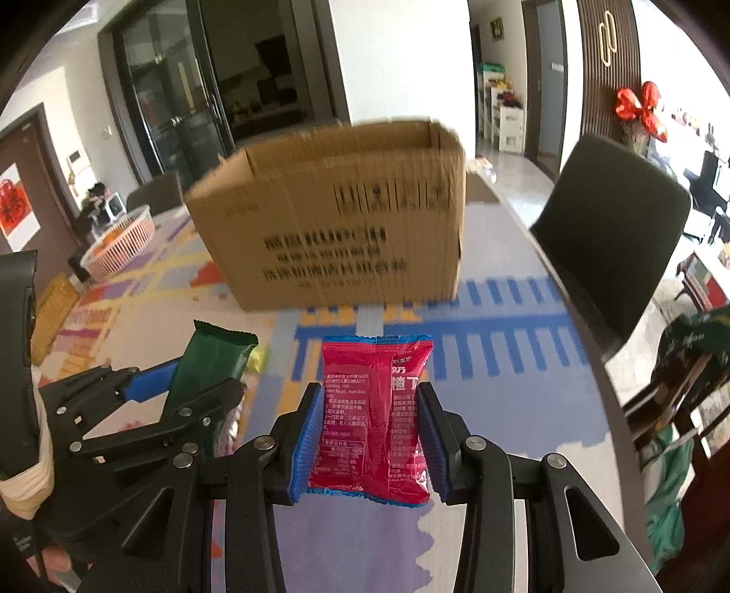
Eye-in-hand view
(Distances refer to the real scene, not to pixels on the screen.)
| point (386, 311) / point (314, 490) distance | 19.4 cm |
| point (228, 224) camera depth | 20.8 cm |
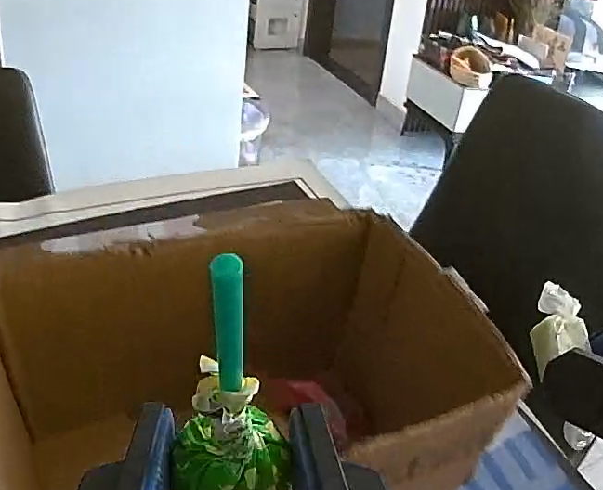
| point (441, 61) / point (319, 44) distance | 144.7 cm |
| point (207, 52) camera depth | 135.2 cm |
